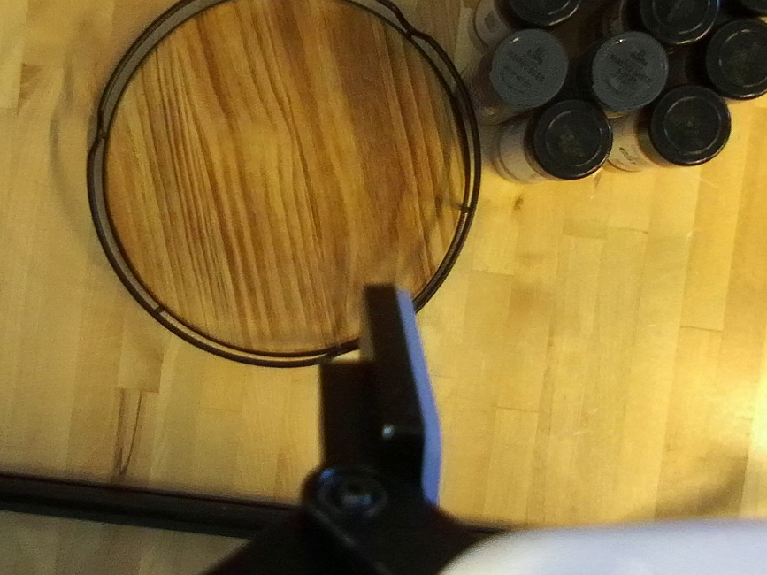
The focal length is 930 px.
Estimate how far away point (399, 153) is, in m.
0.58
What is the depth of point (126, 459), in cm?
62.3
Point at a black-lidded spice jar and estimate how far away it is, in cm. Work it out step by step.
Position in the image: (556, 140)
Opposite edges: (548, 106), (554, 179)
Apparent size = √((554 − 548)² + (179 − 106)²) = 73 px
Physical size ≈ 3.9 cm
Depth = focal length × physical size / apparent size = 930 × 3.9 / 73 = 49.7 cm
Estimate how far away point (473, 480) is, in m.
0.62
